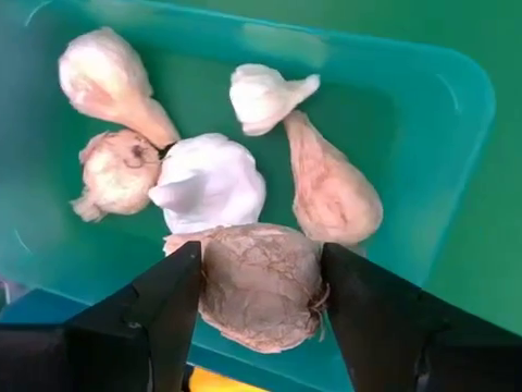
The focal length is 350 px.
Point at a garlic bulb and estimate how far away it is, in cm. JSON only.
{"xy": [265, 97], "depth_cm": 15.5}
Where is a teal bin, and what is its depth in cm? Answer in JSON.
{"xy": [400, 107], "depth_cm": 16.7}
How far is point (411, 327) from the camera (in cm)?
6.2
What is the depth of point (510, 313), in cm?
17.6
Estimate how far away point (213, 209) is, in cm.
15.8
